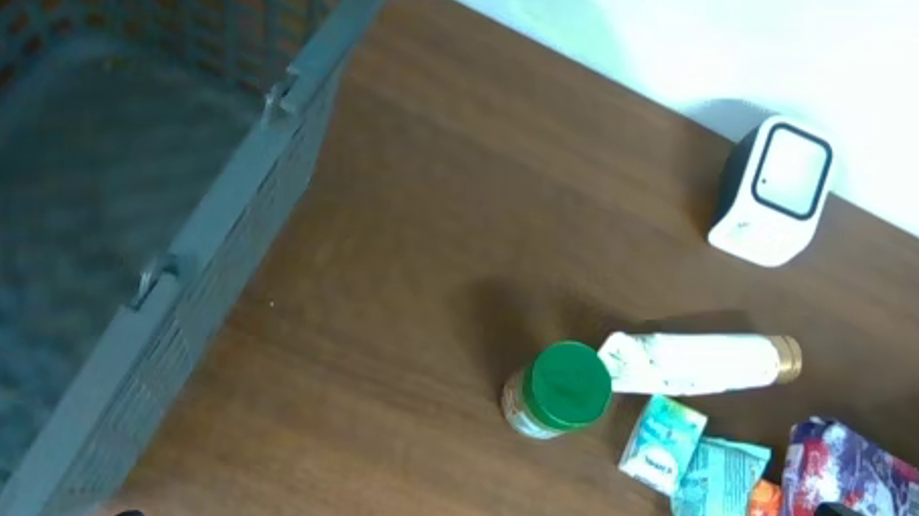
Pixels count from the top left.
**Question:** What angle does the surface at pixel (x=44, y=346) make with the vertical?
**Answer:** 90°.

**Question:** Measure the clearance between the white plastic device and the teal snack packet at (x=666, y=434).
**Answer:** 181 mm.

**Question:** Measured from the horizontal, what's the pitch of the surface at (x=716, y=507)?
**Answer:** 14°.

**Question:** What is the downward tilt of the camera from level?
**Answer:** 63°.

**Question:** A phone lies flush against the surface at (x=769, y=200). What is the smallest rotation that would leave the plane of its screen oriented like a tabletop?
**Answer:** 14°.

